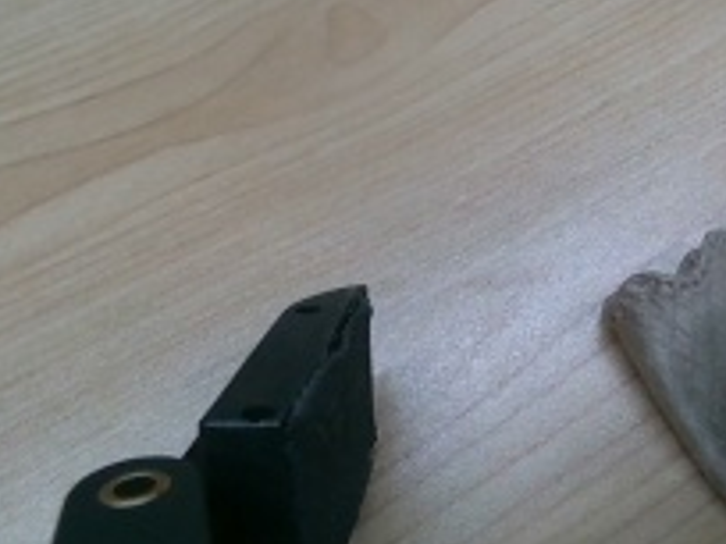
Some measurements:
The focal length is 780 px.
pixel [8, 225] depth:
134 millimeters.
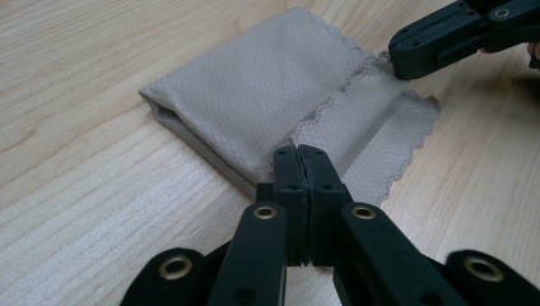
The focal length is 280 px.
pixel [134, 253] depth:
108 millimeters.
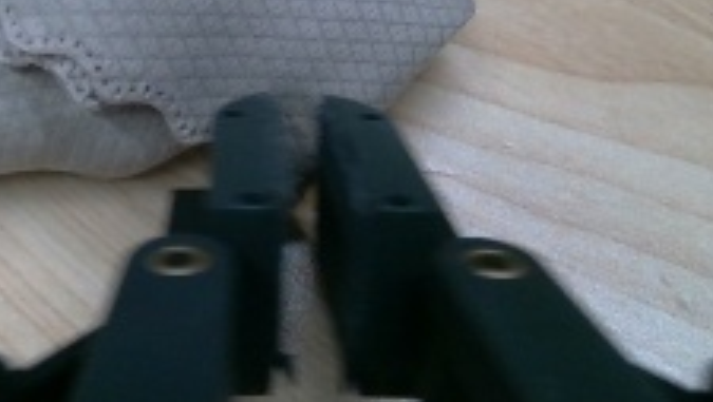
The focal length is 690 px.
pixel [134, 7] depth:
81 millimeters.
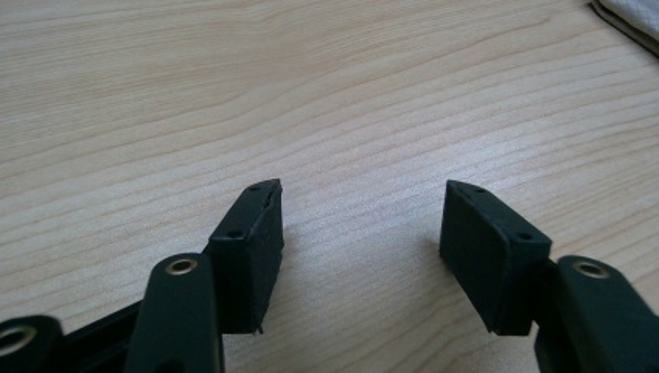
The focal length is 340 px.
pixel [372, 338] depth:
94 millimeters.
